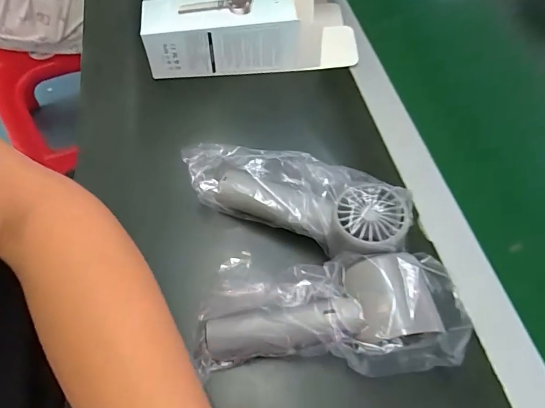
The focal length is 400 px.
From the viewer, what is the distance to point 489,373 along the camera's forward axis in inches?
11.28

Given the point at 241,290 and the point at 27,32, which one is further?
the point at 27,32

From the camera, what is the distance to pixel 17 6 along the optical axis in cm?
80.6

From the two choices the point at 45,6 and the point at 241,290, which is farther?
the point at 45,6

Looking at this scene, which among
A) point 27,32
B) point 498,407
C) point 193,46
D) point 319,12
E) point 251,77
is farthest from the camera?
point 27,32

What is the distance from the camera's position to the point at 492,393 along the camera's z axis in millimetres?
284

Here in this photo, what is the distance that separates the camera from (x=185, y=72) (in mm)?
449

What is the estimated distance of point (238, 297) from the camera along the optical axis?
0.28 m

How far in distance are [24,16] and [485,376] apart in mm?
993

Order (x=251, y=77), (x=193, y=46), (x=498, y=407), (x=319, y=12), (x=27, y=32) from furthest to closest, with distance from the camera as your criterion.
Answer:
1. (x=27, y=32)
2. (x=319, y=12)
3. (x=251, y=77)
4. (x=193, y=46)
5. (x=498, y=407)

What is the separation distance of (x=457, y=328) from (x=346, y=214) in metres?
0.10

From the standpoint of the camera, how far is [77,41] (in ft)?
2.89

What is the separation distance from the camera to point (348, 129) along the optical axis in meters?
0.53

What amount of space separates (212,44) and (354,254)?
0.892 feet

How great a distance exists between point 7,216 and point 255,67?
31.2cm

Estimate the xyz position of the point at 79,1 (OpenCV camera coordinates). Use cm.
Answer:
(-41.7, -43.7, 84.5)

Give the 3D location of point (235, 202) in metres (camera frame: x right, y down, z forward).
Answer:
(-0.032, -0.001, 0.343)

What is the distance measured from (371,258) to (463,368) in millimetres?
103

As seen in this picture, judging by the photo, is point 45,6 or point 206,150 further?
point 45,6

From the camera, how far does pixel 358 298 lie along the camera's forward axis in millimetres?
276

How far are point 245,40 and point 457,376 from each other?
0.36 meters

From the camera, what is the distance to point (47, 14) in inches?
32.27

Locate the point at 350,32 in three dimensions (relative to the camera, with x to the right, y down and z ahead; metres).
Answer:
(0.091, -0.200, 0.468)
